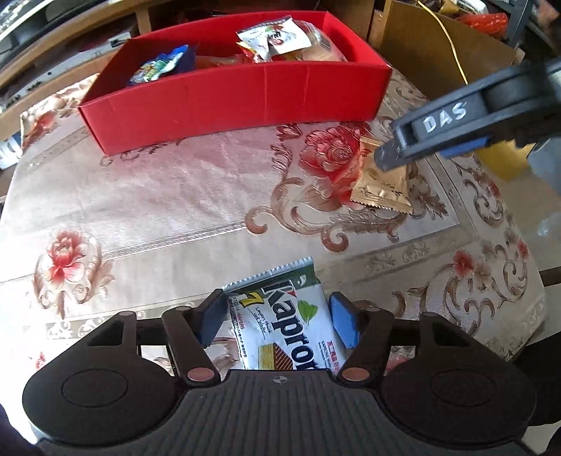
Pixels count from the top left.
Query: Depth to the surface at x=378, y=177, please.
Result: 20.2 cm.
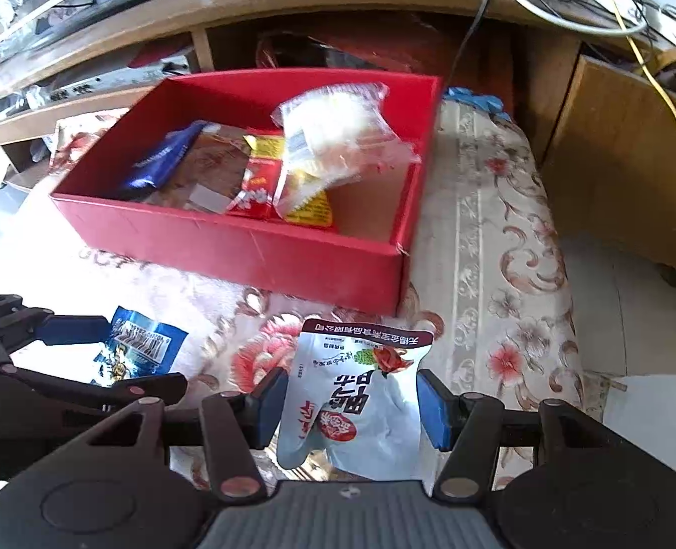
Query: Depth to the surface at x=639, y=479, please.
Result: 4.4 cm.
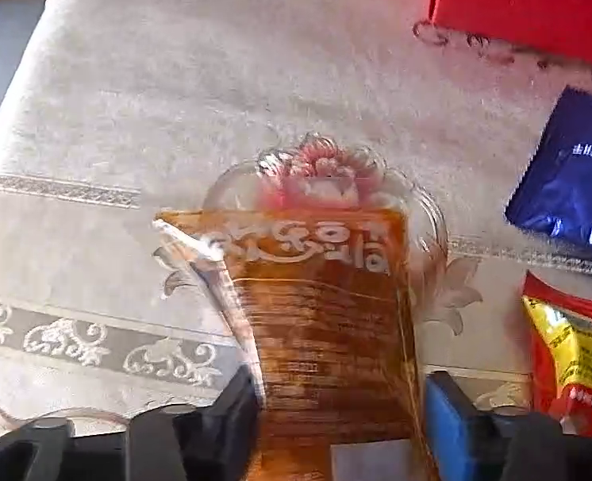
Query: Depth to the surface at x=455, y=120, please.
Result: 22.7 cm.
